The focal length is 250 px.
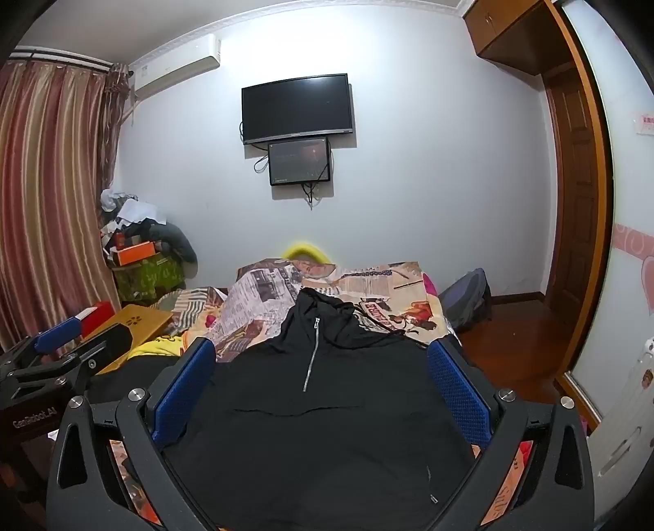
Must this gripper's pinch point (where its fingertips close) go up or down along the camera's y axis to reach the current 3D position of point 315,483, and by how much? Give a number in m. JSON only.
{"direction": "down", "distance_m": 0.214}

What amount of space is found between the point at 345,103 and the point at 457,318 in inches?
60.83

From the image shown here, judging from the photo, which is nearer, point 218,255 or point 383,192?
point 383,192

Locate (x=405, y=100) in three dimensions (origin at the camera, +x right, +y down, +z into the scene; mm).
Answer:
(583, -1151, 1337)

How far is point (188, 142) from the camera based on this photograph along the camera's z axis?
155.0 cm

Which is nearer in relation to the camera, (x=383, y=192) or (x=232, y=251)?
(x=383, y=192)

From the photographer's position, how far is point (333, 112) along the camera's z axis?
4.491 ft

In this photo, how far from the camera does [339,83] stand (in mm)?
1296

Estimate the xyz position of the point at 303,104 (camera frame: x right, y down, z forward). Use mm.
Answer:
(-103, -1073, 1362)

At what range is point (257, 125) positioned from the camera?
142.6 cm

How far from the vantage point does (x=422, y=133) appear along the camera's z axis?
1.403 metres

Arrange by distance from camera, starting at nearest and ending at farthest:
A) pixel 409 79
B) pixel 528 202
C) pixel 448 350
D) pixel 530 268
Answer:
1. pixel 448 350
2. pixel 409 79
3. pixel 528 202
4. pixel 530 268

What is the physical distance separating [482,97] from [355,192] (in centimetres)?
129.9

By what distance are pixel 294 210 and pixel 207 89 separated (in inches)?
48.25

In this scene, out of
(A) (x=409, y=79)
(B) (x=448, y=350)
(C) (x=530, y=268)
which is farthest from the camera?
(C) (x=530, y=268)

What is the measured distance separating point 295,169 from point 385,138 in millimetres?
630

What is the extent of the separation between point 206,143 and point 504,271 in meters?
2.527

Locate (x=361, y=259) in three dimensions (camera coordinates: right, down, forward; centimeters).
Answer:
(29.5, -8.2, 173.4)

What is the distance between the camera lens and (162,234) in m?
1.500

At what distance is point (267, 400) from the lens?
41.4 cm

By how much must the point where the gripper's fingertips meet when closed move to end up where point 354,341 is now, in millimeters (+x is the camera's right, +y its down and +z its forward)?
(75, 113, 391)

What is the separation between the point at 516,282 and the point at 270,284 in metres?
2.004

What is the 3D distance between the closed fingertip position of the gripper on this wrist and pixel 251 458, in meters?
0.278

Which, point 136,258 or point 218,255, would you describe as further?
point 218,255

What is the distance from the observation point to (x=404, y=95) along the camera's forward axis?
1.324 meters

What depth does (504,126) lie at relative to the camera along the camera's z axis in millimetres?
1279

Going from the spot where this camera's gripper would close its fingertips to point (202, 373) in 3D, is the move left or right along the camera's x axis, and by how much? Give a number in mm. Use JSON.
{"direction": "left", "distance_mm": 51}
